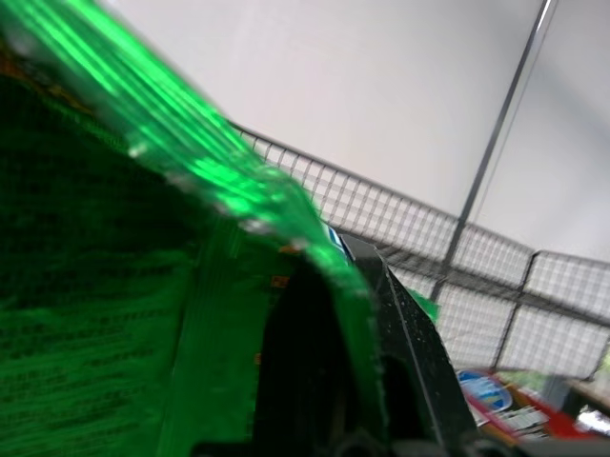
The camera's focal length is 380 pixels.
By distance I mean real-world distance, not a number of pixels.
distance the point at [48, 60] and the point at [269, 321] around 0.075 m
From where this photo was taken, how far away is the point at [48, 60]? around 0.082 m
From the camera's point of view, is the point at [52, 17] more than 0.2 m away? no
distance from camera to the point at [270, 387]? around 0.066 m
